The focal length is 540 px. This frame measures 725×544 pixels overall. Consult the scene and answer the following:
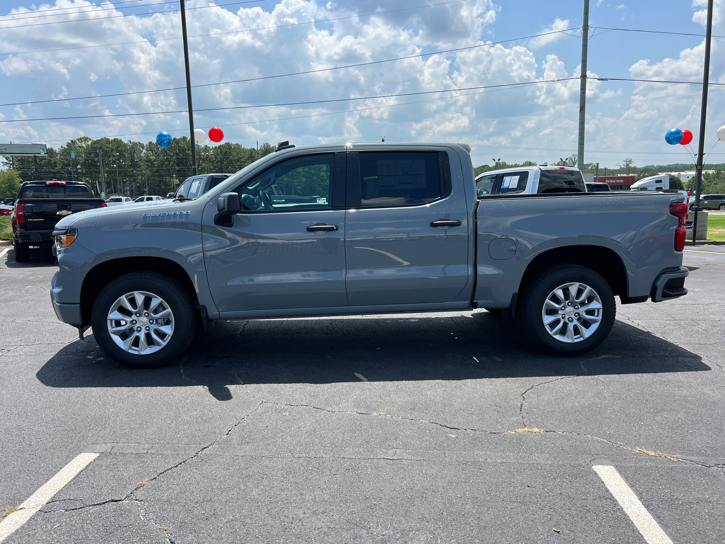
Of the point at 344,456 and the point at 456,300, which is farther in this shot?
the point at 456,300

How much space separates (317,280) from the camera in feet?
16.0

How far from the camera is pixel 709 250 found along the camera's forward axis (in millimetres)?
16312

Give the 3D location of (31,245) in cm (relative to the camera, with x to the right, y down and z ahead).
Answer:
(-798, -64, 1295)

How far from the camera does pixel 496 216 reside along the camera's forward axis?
4.95 metres

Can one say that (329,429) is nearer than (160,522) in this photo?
No

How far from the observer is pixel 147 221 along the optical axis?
479 cm

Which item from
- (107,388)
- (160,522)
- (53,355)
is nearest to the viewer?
(160,522)

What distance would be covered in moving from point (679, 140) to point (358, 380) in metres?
22.4

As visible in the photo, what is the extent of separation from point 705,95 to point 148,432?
22456mm

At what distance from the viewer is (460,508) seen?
2.69 meters

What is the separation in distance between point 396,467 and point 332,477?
15.0 inches

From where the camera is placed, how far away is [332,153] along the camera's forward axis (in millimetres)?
5004

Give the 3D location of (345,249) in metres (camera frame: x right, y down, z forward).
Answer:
(-0.15, -0.20, 4.87)

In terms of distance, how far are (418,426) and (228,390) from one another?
5.41 ft

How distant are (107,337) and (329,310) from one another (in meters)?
2.00

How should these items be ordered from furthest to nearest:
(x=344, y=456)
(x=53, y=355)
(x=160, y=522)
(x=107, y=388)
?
(x=53, y=355) > (x=107, y=388) > (x=344, y=456) > (x=160, y=522)

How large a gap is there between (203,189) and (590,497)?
37.9 ft

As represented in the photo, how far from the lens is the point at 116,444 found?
344 centimetres

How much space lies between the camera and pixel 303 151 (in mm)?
4984

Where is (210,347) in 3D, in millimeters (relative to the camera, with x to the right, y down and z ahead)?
(-1596, 799, 5664)

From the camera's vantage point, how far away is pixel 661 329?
20.5 feet

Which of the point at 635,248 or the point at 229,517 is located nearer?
the point at 229,517
